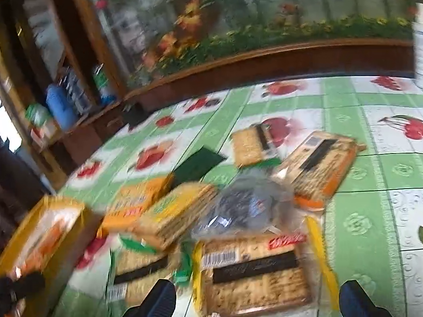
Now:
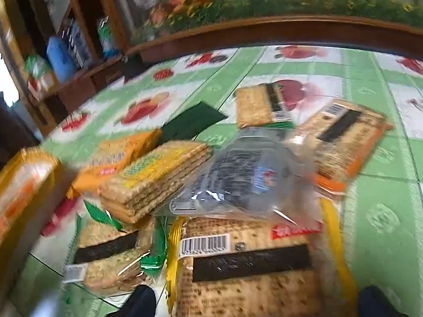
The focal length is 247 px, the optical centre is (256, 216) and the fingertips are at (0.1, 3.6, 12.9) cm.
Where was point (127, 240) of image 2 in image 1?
[159, 263]
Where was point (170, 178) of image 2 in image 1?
[188, 212]
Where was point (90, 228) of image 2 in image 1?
[124, 258]
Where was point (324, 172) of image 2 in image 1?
[304, 195]
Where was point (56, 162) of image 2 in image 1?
[83, 206]
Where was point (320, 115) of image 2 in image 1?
[301, 148]
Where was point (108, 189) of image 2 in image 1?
[139, 225]
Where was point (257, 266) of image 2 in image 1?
[259, 269]
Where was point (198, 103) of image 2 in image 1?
[200, 148]
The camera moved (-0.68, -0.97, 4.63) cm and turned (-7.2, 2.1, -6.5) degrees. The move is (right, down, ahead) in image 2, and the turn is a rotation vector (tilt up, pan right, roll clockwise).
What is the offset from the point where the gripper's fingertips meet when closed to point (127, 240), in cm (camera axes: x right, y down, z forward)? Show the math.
Match in image 1: (159, 263)
Lens distortion: too large to triangulate
Depth ≈ 13.8 cm
Right of the camera ≈ -8.0 cm
Down from the camera ≈ 1.5 cm
Offset = (right, down, depth) − fingertips = (-8.0, 1.5, 13.8) − (0.1, 3.6, 12.9) = (-8.1, -2.1, 0.9) cm
Between the fingers? no
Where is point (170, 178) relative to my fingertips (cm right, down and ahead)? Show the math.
Match in image 1: (188, 212)
Lens distortion: too large to triangulate
Depth ≈ 15.1 cm
Right of the camera ≈ -5.5 cm
Down from the camera ≈ -2.5 cm
Offset = (right, down, depth) − fingertips = (-5.5, -2.5, 15.1) − (0.1, 3.6, 12.9) = (-5.6, -6.1, 2.2) cm
Between the fingers? no
